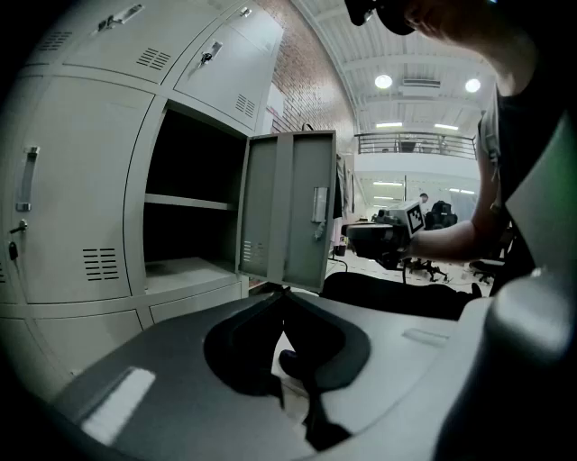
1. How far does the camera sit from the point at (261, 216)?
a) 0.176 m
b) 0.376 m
b
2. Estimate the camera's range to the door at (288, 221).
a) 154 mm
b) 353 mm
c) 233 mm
b
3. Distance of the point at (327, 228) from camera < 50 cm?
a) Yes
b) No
a
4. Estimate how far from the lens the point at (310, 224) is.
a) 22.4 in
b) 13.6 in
b
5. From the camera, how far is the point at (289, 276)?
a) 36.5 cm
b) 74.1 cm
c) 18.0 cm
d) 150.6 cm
a
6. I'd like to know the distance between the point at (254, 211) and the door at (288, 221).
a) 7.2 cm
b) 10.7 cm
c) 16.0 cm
b
